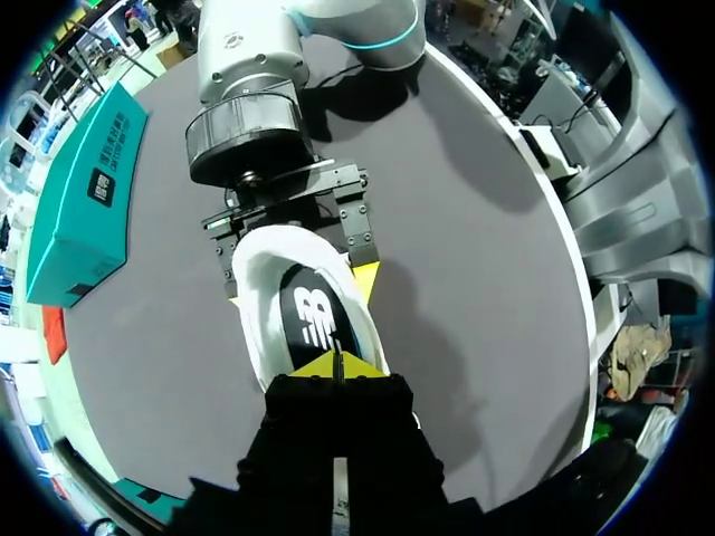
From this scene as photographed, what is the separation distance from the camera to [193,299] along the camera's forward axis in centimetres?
22.3

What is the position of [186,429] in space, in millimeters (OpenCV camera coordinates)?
(-208, 206, 191)

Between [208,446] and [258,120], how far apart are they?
1.090 feet

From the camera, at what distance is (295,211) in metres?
0.237

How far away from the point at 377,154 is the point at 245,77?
0.566 feet

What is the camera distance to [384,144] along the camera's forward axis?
0.255 metres

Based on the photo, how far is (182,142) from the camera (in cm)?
26.9

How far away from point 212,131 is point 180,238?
21.4cm

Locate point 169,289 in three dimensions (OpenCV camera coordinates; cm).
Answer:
(-21.9, 2.7, 22.5)

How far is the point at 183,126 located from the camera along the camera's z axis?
277 mm

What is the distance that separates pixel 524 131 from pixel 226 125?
852 mm

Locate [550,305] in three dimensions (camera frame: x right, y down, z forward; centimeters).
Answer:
(25.4, 4.8, 21.7)

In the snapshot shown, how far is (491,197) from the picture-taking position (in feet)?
0.796

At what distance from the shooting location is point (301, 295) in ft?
0.571

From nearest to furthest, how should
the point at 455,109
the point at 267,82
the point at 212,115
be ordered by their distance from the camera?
the point at 212,115 → the point at 267,82 → the point at 455,109

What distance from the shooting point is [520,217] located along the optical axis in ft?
0.781

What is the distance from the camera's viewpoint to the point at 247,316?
141 millimetres

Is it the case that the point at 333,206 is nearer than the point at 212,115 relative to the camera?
No

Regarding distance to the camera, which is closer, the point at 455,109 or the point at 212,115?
the point at 212,115

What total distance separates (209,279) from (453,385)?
28.2 cm

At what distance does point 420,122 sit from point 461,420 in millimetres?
367

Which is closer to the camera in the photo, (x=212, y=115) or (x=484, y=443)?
(x=212, y=115)

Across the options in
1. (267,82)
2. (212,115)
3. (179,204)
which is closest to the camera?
(212,115)
